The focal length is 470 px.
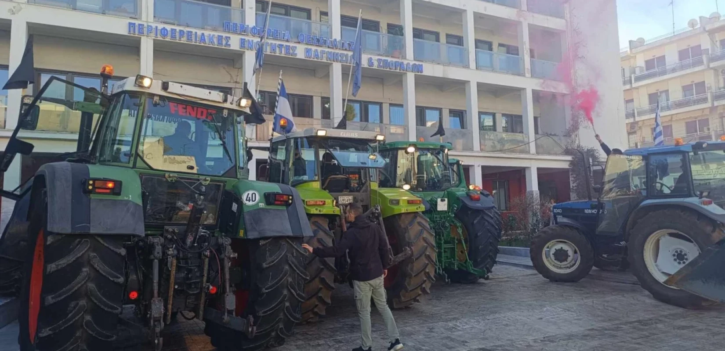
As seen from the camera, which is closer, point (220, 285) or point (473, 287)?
point (220, 285)

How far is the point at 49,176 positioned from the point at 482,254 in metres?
6.65

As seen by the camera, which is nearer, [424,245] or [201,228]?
[201,228]

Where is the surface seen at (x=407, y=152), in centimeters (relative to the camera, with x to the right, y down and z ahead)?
(87, -44, 904)

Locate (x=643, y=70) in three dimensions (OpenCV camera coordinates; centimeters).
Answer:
(2261, -842, 3772)

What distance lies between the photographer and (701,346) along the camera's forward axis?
16.2ft

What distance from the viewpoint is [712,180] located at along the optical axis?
24.4 feet

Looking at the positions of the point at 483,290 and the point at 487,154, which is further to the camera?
the point at 487,154

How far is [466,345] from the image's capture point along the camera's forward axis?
5.16 metres

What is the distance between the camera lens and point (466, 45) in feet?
66.1

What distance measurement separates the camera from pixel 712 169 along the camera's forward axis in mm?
7477

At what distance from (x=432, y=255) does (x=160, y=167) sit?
3891 mm

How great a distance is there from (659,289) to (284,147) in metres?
6.13

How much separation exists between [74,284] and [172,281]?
2.39 feet

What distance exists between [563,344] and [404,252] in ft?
6.74

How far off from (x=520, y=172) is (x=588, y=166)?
1669 centimetres

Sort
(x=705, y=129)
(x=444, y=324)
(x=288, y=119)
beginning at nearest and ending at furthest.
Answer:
(x=444, y=324)
(x=288, y=119)
(x=705, y=129)

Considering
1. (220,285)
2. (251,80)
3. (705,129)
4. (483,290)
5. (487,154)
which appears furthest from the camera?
(705,129)

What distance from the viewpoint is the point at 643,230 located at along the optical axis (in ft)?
23.9

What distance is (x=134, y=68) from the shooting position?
15.2 meters

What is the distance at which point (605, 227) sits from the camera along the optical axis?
27.4 feet

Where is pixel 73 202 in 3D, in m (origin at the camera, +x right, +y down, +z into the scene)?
(-2.32, 0.22, 3.76)

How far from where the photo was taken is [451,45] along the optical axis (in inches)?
779
